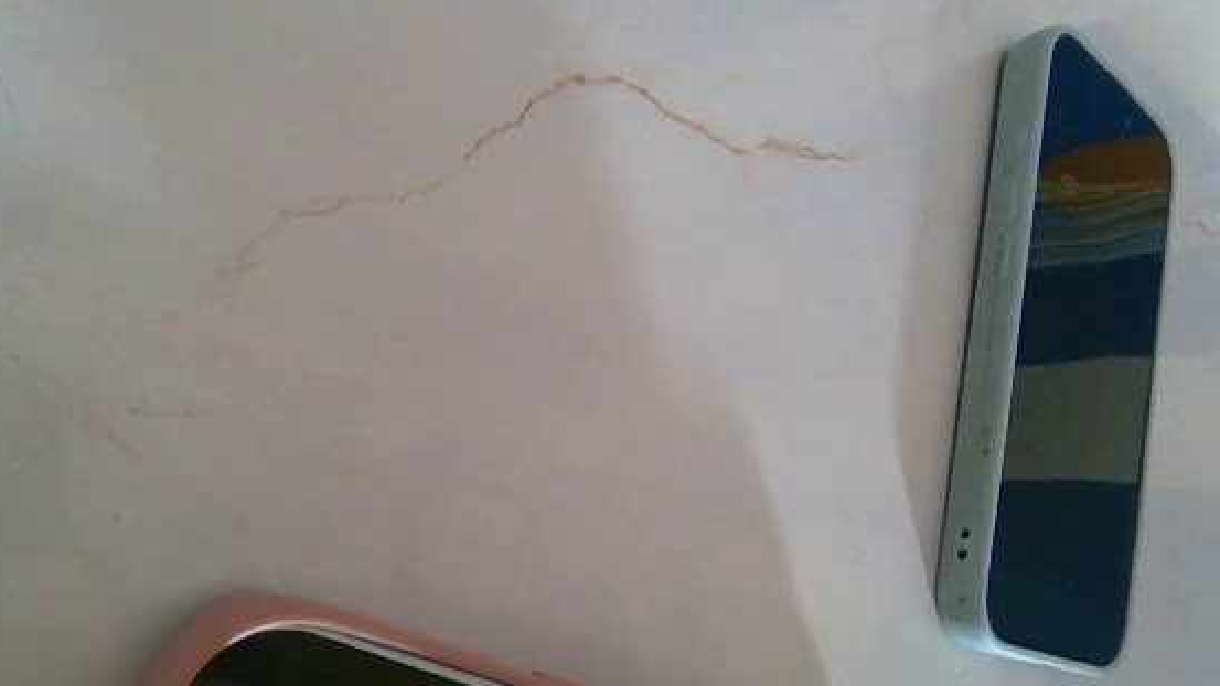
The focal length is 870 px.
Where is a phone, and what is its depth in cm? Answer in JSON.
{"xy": [1035, 561], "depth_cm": 19.3}
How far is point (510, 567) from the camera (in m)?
0.127
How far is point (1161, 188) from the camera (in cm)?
23.3
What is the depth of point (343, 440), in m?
0.113
